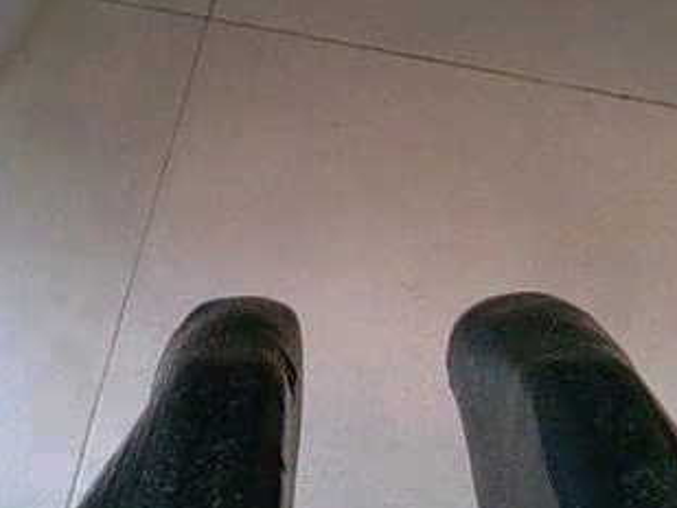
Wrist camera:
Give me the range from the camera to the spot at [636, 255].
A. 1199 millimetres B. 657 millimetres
B

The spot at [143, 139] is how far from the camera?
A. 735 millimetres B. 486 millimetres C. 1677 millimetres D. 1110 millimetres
A

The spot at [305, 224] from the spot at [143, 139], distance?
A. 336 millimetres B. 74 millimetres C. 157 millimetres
C

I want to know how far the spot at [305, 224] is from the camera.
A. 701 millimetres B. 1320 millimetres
A

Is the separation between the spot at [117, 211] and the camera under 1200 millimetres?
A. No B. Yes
B

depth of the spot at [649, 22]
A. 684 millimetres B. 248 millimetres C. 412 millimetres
A

